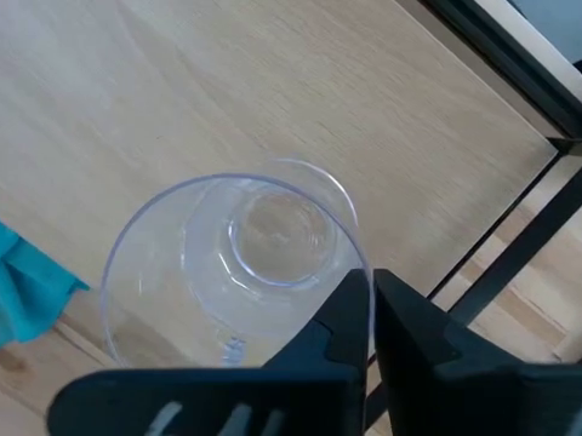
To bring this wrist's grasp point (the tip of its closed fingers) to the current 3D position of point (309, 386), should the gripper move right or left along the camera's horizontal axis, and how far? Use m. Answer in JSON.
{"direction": "left", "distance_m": 0.021}

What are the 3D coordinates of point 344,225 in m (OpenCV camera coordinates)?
(0.026, 0.004, 0.183)

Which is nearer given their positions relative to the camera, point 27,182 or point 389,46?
point 389,46

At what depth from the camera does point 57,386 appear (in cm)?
39.2

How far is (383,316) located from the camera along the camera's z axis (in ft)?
0.272

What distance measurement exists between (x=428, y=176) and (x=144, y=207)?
5.24 inches

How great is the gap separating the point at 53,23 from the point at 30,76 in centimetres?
2.6

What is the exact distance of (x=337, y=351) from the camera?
62 millimetres

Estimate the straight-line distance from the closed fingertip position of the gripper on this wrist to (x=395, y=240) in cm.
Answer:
8.1

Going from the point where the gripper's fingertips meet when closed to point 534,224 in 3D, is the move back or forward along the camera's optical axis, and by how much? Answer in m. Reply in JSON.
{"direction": "forward", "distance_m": 0.037}

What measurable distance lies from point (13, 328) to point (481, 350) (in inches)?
16.43

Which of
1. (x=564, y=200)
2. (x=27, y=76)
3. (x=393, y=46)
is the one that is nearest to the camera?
(x=564, y=200)

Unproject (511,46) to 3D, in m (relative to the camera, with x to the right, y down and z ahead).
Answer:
(0.171, -0.134, 0.289)

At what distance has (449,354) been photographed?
0.195 ft

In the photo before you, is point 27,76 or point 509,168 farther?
point 27,76

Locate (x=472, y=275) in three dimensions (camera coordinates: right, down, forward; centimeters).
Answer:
(8.8, 2.8, 18.3)

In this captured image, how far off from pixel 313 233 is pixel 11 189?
0.489ft

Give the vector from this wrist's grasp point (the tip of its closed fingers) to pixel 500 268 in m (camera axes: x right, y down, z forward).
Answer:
(0.060, 0.001, 0.041)

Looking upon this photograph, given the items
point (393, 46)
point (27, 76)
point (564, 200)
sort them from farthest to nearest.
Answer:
1. point (27, 76)
2. point (393, 46)
3. point (564, 200)

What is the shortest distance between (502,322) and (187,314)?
282 millimetres

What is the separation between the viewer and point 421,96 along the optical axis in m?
0.172

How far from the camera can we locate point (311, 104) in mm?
178

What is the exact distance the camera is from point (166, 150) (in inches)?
7.51

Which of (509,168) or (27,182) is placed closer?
(509,168)

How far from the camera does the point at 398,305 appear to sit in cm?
7.9

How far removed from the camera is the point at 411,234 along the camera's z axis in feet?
0.598

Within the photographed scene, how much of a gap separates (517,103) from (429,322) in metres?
0.301
